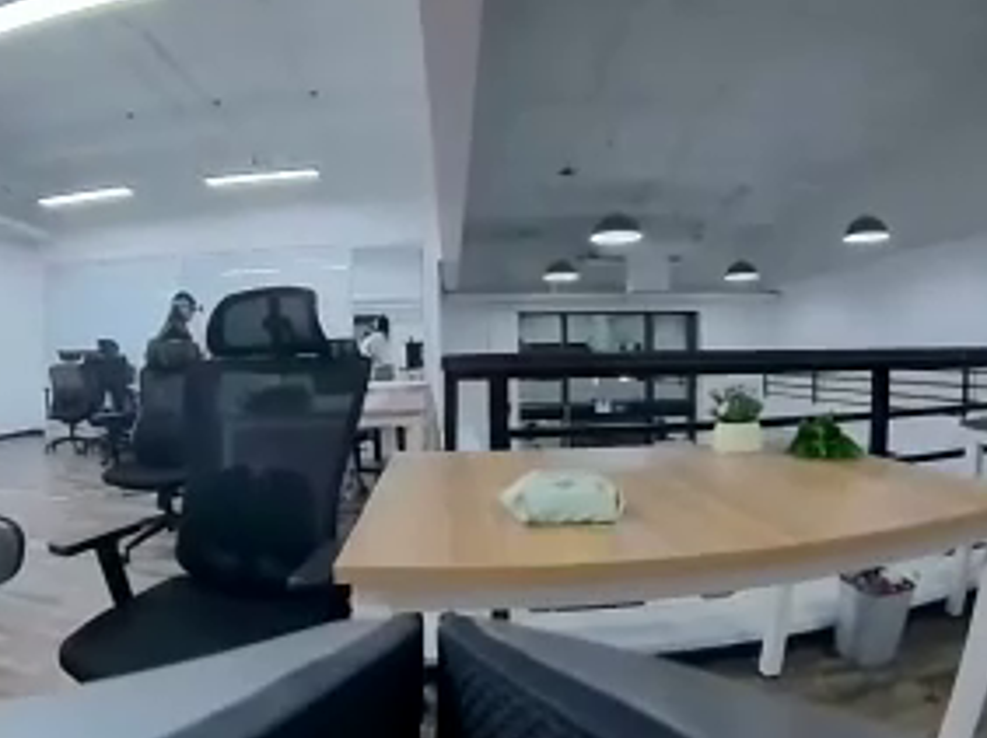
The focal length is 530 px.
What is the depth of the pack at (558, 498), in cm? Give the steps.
Physical span ~ 17.6 cm
Endpoints: (502, 498), (617, 498)
Span in pixels = 617 - 502 = 115 px
Depth = focal length * physical span / span in pixels = 530 * 17.6 / 115 = 81.1 cm
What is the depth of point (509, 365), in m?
1.584
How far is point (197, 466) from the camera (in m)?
1.305
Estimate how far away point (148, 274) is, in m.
5.509
